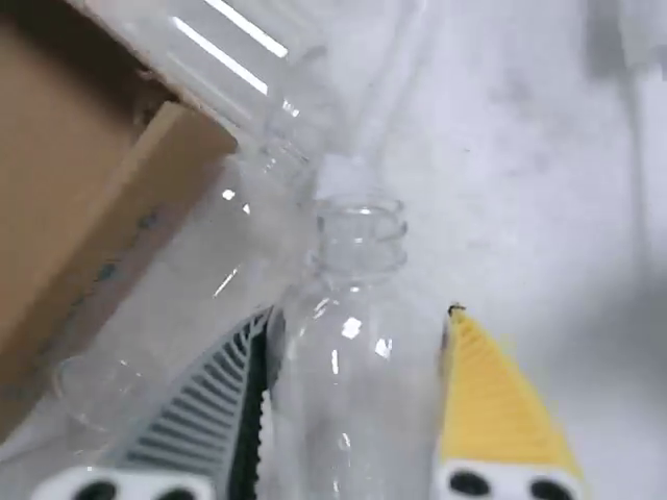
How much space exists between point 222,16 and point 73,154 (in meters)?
0.077

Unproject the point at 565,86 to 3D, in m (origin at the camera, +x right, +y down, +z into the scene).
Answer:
(0.081, -0.058, 0.165)

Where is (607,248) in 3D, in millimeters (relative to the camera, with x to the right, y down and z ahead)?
(95, -1, 164)

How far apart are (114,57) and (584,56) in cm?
17.2

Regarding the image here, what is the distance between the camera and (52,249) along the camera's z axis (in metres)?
0.180

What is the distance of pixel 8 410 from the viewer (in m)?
0.172

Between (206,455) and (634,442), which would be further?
(634,442)

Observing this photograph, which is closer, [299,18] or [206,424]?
[206,424]

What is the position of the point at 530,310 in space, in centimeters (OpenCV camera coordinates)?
(6.9, 2.1, 16.6)

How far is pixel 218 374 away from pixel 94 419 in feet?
0.361

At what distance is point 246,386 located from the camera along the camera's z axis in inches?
3.84

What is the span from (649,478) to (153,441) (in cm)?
16.8

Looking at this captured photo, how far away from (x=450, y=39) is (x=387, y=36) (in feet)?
0.074

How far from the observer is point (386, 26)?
171 millimetres

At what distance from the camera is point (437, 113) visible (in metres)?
0.169

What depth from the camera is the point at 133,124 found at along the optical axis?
7.06 inches

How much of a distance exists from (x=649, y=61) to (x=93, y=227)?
191mm

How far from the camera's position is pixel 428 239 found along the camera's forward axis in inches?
6.65

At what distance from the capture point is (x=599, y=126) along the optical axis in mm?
164

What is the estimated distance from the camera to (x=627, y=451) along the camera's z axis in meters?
0.162

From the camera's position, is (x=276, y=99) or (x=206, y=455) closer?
(x=206, y=455)
